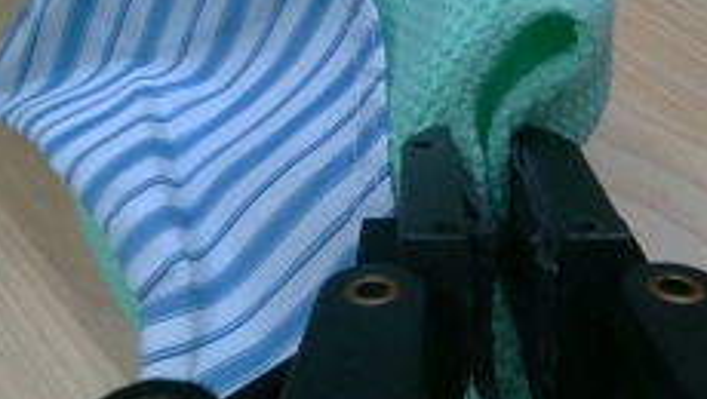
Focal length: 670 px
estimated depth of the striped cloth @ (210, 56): 147 mm
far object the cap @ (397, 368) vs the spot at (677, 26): cap not visible
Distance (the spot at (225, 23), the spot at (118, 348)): 83 mm
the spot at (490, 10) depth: 93 mm
